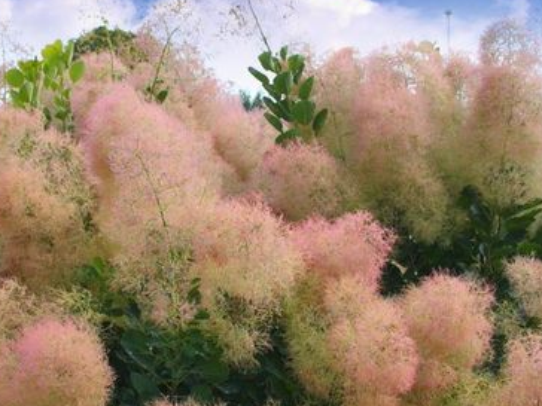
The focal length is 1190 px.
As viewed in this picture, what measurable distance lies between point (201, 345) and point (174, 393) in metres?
0.16

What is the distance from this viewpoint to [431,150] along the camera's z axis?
4.43 metres

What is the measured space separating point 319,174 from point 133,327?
1069 mm

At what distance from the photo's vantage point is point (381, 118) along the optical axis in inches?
168

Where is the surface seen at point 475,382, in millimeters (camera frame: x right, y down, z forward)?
(607, 536, 3533)

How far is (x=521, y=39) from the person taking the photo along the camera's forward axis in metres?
4.49

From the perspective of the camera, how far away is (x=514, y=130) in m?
4.28

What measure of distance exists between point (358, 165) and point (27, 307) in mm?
1436

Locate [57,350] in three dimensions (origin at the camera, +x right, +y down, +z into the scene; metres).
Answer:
(-0.56, 0.38, 3.06)

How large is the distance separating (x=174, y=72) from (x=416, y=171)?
1.30m

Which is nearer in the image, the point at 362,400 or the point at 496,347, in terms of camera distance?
the point at 362,400

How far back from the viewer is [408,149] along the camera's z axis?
14.1ft

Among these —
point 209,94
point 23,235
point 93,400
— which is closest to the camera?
point 93,400

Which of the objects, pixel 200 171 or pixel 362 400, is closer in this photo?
pixel 362 400

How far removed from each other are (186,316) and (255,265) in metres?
0.24

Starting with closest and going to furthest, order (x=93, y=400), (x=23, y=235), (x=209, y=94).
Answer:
(x=93, y=400) < (x=23, y=235) < (x=209, y=94)

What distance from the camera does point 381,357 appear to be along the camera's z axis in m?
3.27

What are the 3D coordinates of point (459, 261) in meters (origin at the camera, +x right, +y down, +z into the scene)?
(0.69, 0.22, 4.43)

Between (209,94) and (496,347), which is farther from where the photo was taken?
(209,94)

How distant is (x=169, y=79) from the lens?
198 inches

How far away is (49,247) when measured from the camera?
380 cm

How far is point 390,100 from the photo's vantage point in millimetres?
4276

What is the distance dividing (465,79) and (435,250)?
2.17 feet
